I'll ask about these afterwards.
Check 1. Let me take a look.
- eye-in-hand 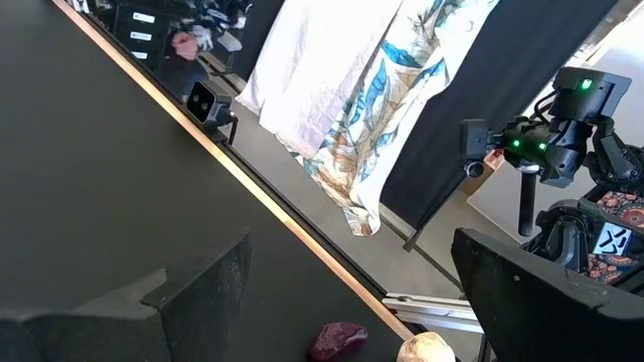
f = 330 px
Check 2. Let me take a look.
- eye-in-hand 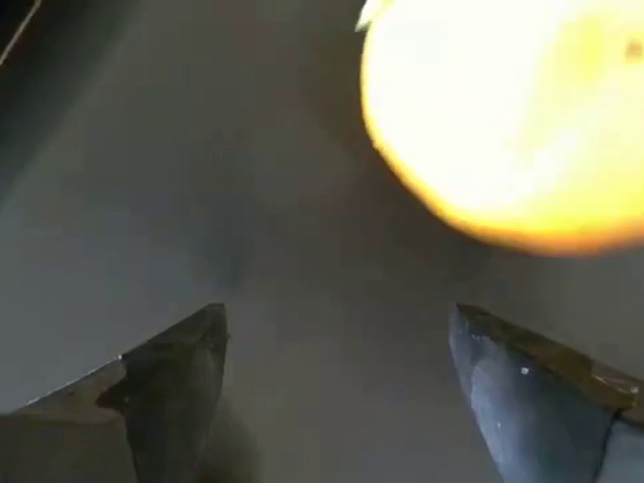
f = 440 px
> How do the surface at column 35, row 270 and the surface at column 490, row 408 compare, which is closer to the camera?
the surface at column 490, row 408
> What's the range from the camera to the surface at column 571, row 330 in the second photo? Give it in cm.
approximately 13.2 centimetres
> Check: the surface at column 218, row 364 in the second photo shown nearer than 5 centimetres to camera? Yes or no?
no
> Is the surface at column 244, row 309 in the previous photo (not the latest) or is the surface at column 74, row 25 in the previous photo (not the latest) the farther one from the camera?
the surface at column 74, row 25 in the previous photo (not the latest)
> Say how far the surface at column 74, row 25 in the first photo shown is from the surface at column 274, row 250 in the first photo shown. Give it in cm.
approximately 43.0 centimetres
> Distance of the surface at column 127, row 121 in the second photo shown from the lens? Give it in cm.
approximately 10.7 centimetres
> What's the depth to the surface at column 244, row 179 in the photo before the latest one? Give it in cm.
approximately 37.9 centimetres
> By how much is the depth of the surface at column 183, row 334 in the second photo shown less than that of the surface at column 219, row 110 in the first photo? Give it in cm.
32.7 centimetres
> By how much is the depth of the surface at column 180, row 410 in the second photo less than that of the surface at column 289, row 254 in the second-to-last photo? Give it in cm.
24.8 centimetres
